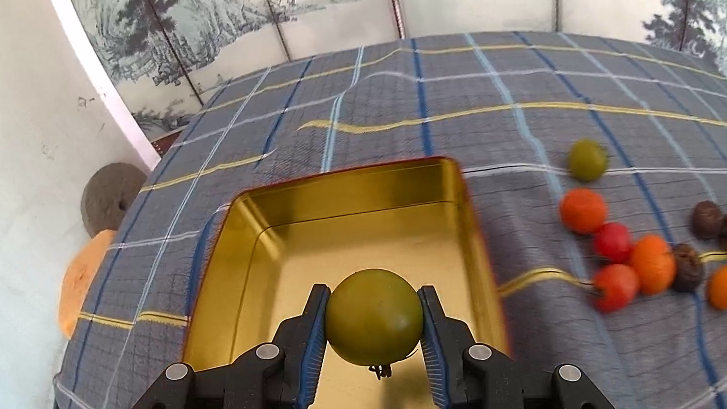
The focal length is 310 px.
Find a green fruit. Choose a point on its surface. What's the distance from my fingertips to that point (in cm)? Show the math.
Where the fingertips would meet: at (371, 293), depth ≈ 13.1 cm
Green fruit: at (374, 313), depth ≈ 9.5 cm
Forward = object depth - fingertip depth = 9.5 - 13.1 = -3.6 cm
Right of the fingertips ≈ 0.1 cm
Down from the fingertips ≈ -0.3 cm
Straight-line distance = √(forward² + right² + down²) = √((-3.6)² + 0.1² + (-0.3)²) = 3.6 cm
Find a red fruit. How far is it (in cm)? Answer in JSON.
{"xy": [610, 241], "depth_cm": 15.9}
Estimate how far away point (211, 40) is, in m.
0.975
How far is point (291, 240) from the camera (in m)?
0.254
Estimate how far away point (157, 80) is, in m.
1.081
